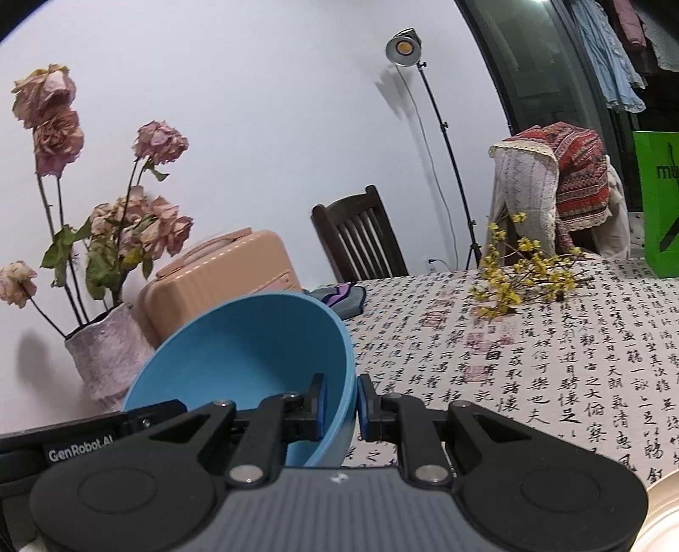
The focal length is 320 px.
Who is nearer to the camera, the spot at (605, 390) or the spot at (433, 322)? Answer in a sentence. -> Between the spot at (605, 390) and the spot at (433, 322), the one that comes first in depth is the spot at (605, 390).
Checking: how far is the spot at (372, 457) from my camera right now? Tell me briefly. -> The spot at (372, 457) sits 13.1 in from the camera.
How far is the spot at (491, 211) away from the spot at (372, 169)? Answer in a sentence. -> Measured in 3D, the distance from the spot at (491, 211) to the spot at (372, 169) is 22.4 in.
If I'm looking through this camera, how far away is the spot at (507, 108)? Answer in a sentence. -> The z-distance from the camera to the spot at (507, 108) is 57.5 in.
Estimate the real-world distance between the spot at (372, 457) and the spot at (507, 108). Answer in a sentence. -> The vector from the spot at (372, 457) to the spot at (507, 108) has a length of 80.5 in.
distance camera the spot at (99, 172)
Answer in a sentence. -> In camera coordinates, the spot at (99, 172) has a depth of 19.3 in.
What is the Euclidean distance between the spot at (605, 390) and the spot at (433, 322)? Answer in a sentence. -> The spot at (605, 390) and the spot at (433, 322) sit about 13.4 in from each other.
